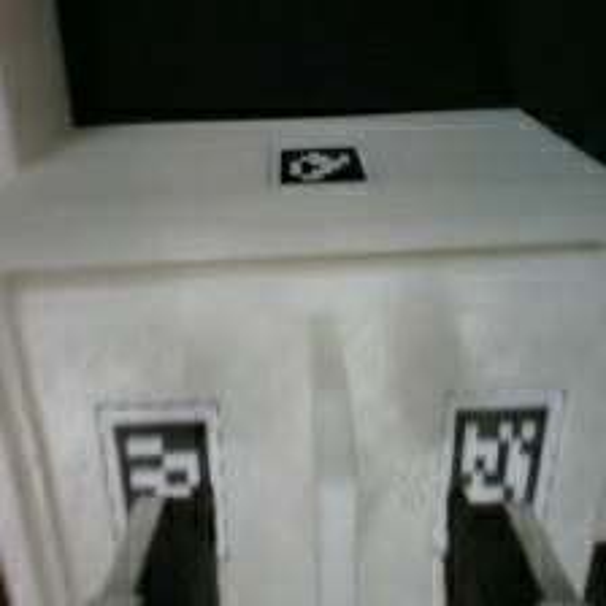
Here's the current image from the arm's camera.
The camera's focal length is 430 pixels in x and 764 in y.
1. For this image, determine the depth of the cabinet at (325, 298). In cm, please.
I'd estimate 8.3 centimetres.
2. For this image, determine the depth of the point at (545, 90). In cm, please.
I'd estimate 13.1 centimetres.
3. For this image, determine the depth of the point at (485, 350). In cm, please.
I'd estimate 8.7 centimetres.
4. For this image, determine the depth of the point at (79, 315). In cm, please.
I'd estimate 8.3 centimetres.
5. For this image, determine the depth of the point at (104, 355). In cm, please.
I'd estimate 8.5 centimetres.
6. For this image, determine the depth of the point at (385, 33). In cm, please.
I'd estimate 12.6 centimetres.
